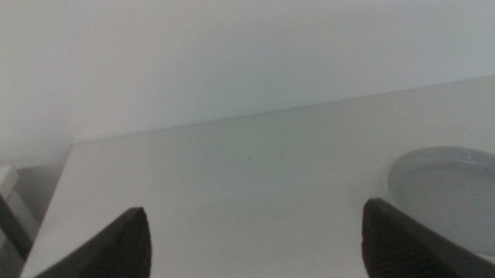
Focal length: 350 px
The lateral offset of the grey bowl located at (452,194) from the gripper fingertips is 25.9 centimetres right.
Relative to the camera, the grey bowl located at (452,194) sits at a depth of 45.0 centimetres.
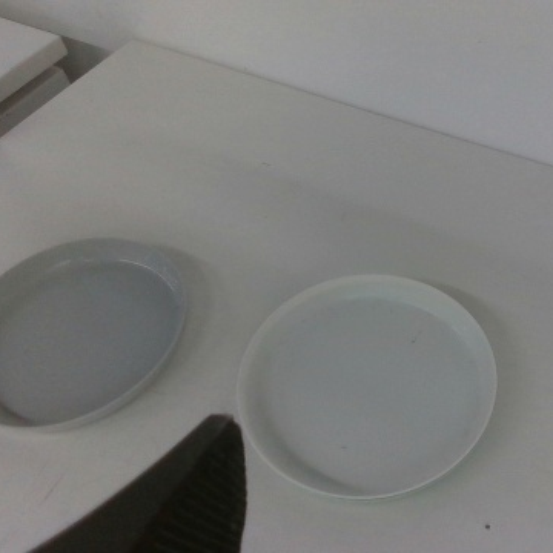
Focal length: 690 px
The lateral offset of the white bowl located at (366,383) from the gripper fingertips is 1.7 centimetres left.
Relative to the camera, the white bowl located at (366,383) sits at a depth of 51.9 centimetres.
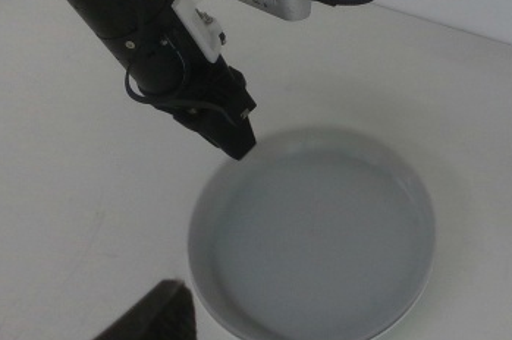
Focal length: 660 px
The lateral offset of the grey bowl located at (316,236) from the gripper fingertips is 1.4 centimetres left.
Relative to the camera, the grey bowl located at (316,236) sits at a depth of 51.7 centimetres.
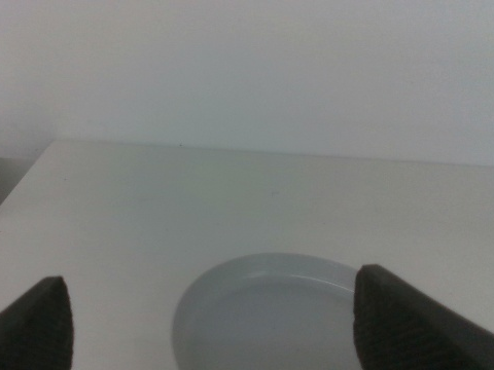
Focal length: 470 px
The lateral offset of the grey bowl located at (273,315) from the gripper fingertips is 5.1 centimetres right.
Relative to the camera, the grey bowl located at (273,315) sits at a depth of 35.6 centimetres.
